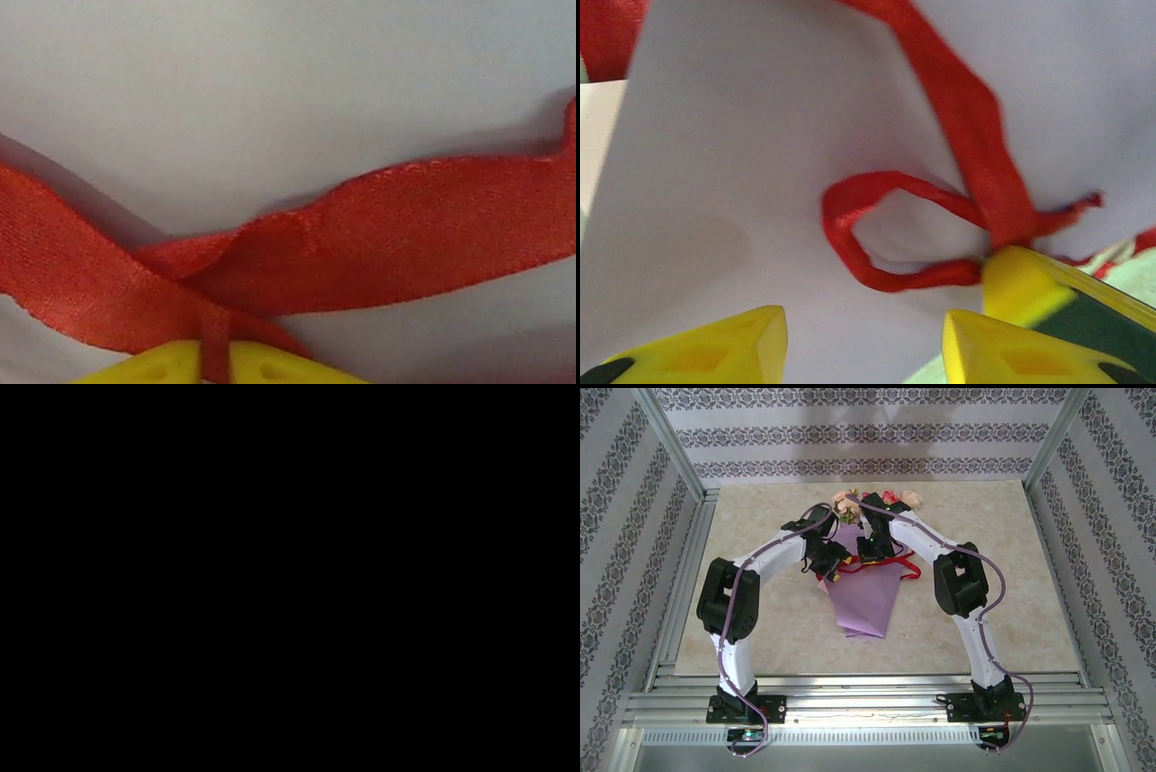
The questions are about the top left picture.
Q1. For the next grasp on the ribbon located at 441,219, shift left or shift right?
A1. Should be right.

